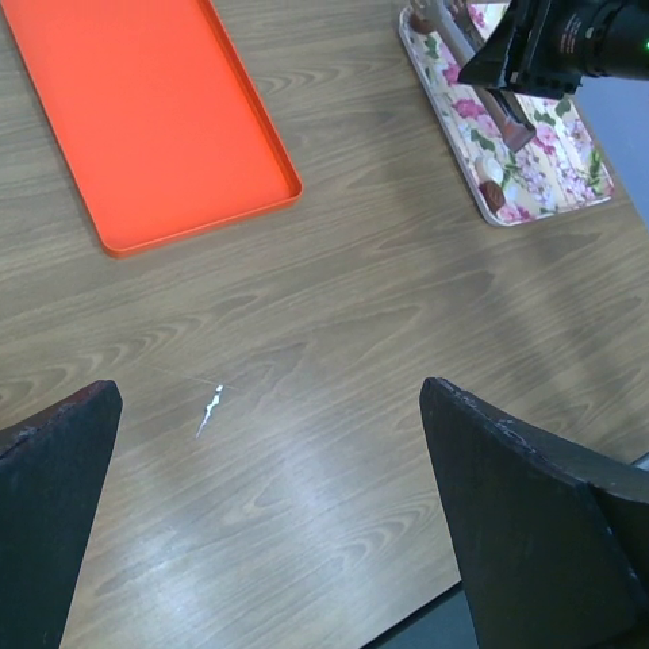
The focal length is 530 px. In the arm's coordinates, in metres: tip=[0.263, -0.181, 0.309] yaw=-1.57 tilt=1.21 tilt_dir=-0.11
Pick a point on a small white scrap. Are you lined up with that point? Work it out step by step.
Small white scrap: at (217, 399)
Where the gripper would land, going straight down: (163, 462)
Gap right in the image ≈ 0.042 m
Gap up in the image ≈ 0.053 m
Image right, in the arm's axes = (cos(yaw), sin(yaw)) = (cos(-1.57), sin(-1.57)) = (0.001, -1.000)
Image up, in the arm's axes = (-sin(yaw), cos(yaw)) = (1.000, 0.001)
Move = gap right × image right + gap up × image up = 0.042 × (0.001, -1.000) + 0.053 × (1.000, 0.001) = (0.053, -0.042) m
New position = tip + move = (0.263, -0.181) + (0.053, -0.042) = (0.316, -0.223) m
Length of the move = √(0.053² + (-0.042)²) = 0.068 m
Lined up (within 0.02 m)? 0.068 ≥ 0.02, so no
